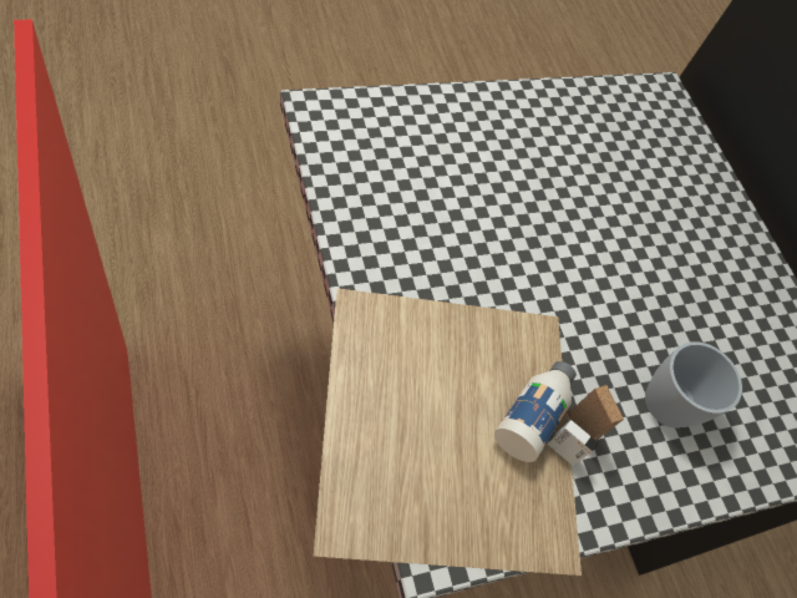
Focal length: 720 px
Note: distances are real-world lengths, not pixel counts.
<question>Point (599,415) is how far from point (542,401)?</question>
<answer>Approximately 6.5 centimetres</answer>
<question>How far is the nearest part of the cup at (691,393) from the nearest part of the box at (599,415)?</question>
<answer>Approximately 8.0 centimetres</answer>
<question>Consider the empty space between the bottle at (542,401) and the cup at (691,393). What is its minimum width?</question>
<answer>Approximately 9.6 centimetres</answer>
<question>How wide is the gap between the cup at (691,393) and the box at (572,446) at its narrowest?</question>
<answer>Approximately 11.1 centimetres</answer>
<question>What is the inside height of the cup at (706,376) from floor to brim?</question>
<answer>Approximately 7.8 centimetres</answer>
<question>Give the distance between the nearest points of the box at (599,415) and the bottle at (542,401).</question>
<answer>Approximately 0.7 centimetres</answer>
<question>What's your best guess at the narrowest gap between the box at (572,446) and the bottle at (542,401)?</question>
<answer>Approximately 0.5 centimetres</answer>
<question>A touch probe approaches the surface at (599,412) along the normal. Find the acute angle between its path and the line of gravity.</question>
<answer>Approximately 89°</answer>
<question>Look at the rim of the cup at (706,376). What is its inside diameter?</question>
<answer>Approximately 8.2 centimetres</answer>
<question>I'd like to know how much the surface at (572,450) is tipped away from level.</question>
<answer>Approximately 90°</answer>
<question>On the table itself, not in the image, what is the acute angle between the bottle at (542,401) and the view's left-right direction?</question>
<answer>Approximately 54°</answer>
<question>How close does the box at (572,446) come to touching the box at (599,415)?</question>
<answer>Approximately 1.5 centimetres</answer>
